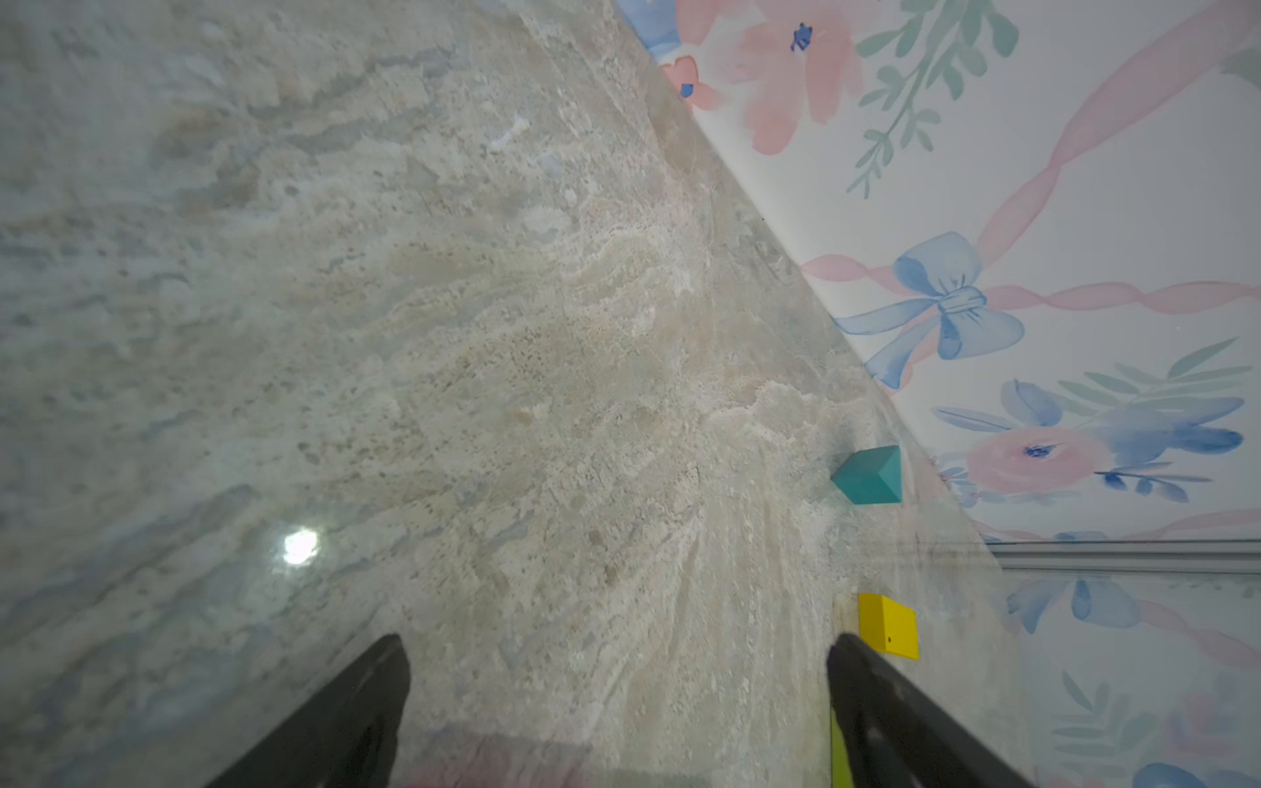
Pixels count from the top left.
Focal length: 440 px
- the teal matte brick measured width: 4.3cm.
